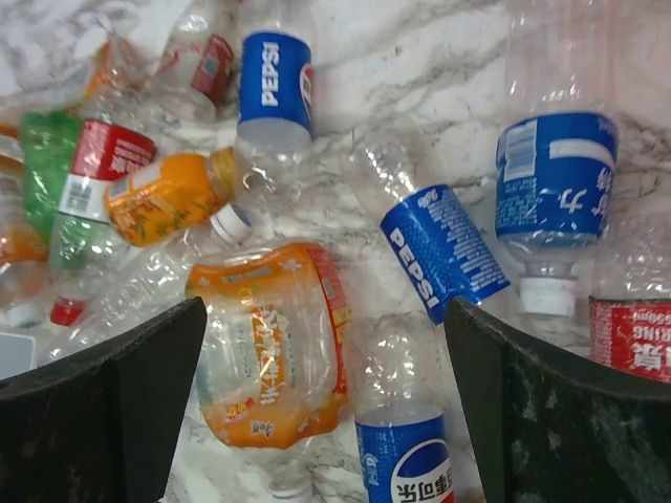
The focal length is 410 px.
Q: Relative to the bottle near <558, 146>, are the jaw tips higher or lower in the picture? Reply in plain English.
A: The jaw tips are lower in the picture.
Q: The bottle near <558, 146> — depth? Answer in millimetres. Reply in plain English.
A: The range from the camera to the bottle near <558, 146> is 229 mm.
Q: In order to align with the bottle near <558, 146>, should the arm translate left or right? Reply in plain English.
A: Compared with the jaws, the bottle near <558, 146> is off to the right.
